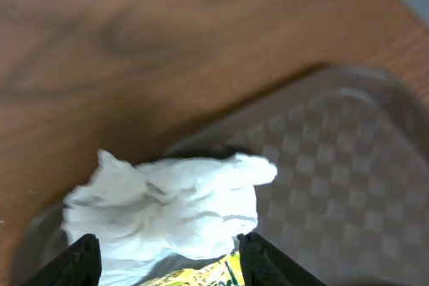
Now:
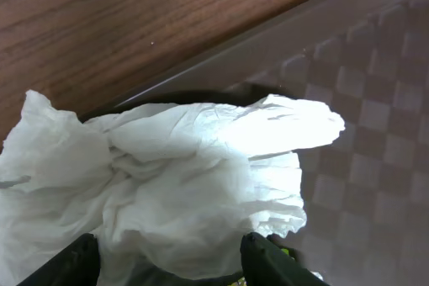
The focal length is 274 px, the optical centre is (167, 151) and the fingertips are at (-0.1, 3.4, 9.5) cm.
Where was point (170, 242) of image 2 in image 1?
[181, 238]
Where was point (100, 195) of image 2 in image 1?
[141, 211]
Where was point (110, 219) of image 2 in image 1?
[147, 225]
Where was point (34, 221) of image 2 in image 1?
[103, 224]
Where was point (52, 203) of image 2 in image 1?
[113, 215]
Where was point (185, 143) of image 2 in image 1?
[189, 182]
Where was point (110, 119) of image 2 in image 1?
[147, 166]
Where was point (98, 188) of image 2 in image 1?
[139, 207]
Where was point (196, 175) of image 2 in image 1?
[196, 200]
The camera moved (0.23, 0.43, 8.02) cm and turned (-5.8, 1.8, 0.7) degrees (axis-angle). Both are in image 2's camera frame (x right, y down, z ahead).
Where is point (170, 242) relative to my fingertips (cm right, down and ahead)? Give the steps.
In image 1: (181, 238)
Lens distortion: small
With the camera's turn undone = (181, 238) rotated by (5.8, -1.8, -0.7) degrees = (173, 208)
Parallax in y = 208 - 242 = -34 px
Pixels from centre = 208 - 151 = 57 px
Depth = (focal length · move down - pixels from centre · move ahead) / parallax = (274 · 0.43 - 57 · 8.02) / (-34) = (117.82 - 457.14) / (-34) = -339.32 / (-34) = 10.0 cm
Right of the camera = (x - centre x) · depth / focal length = (170 - 167) · 10.0 / 274 = 0.1 cm
Down from the camera = (y - centre y) · depth / focal length = (242 - 151) · 10.0 / 274 = 3.3 cm
From the fingertips = (right, down, depth) - fingertips = (0.1, 3.3, 10.0) - (-0.1, 3.4, 9.5) = (0.2, -0.1, 0.5) cm
Between the fingers? yes
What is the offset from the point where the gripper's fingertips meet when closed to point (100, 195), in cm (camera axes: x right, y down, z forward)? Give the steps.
In image 1: (141, 211)
Lens distortion: small
With the camera's turn undone = (141, 211) rotated by (5.8, -1.8, -0.7) degrees = (133, 183)
Parallax in x = 133 - 100 = 33 px
Pixels from centre = 133 - 167 = -34 px
Depth = (focal length · move right - pixels from centre · move ahead) / parallax = (274 · 0.23 - (-34) · 8.02) / 33 = (63.02 - (-272.68)) / 33 = 335.7 / 33 = 10.2 cm
Right of the camera = (x - centre x) · depth / focal length = (100 - 167) · 10.2 / 274 = -2.5 cm
Down from the camera = (y - centre y) · depth / focal length = (195 - 151) · 10.2 / 274 = 1.6 cm
From the fingertips = (right, down, depth) - fingertips = (-2.5, 1.6, 10.2) - (-0.1, 3.4, 9.5) = (-2.4, -1.8, 0.7) cm
Between the fingers? maybe
